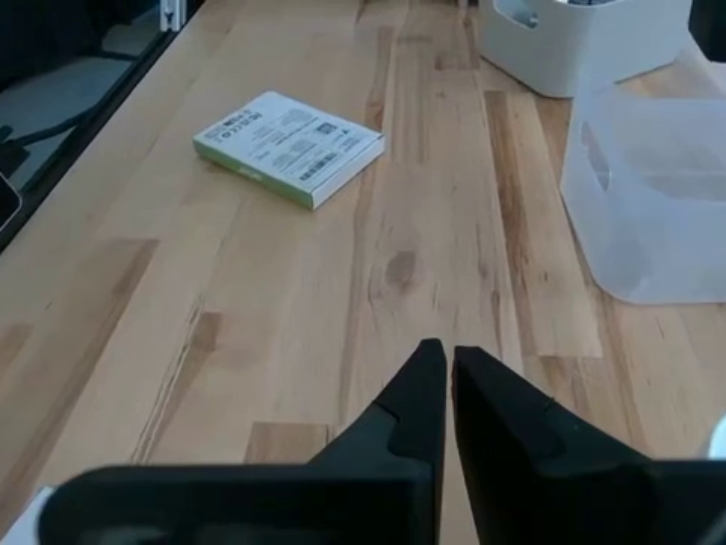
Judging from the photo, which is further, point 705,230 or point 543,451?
point 705,230

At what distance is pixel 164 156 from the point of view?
389 millimetres

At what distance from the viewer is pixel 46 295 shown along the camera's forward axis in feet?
0.980

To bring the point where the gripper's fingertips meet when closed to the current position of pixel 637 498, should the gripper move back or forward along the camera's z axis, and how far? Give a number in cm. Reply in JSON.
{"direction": "back", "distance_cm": 7.2}

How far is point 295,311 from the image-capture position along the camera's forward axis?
0.282m

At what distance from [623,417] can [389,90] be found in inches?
13.35

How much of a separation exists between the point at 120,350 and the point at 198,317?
42 mm

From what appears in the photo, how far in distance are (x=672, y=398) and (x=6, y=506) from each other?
0.306 metres

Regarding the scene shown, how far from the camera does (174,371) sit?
0.260 meters

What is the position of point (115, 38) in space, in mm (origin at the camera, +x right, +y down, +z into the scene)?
(-1254, -1193, 2626)

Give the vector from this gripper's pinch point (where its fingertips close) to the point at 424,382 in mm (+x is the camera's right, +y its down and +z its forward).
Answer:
(-10, -1, -26)

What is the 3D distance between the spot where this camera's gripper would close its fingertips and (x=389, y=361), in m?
0.151

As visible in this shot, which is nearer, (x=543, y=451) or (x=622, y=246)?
(x=543, y=451)

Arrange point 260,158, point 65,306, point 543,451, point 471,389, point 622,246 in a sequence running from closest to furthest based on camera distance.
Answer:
point 543,451, point 471,389, point 622,246, point 65,306, point 260,158

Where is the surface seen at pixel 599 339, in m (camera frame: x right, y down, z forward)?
(0.129, 0.037, 0.256)

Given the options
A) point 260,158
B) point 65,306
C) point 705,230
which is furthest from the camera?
point 260,158

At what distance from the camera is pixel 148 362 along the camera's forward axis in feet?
0.867

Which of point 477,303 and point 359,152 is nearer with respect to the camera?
point 477,303

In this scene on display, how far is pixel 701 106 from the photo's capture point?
32.0 cm

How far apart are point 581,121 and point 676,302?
0.393 feet

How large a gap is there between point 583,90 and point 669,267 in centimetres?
11.9

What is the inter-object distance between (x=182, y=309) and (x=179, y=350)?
28 millimetres

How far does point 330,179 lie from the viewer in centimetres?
34.0

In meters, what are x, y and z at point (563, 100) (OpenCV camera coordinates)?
(0.180, -0.154, 0.426)

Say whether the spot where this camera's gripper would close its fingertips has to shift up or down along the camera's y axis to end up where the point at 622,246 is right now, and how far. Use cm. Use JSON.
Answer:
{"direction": "up", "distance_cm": 3.4}

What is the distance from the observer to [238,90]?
0.458 meters

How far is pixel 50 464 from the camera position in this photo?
230mm
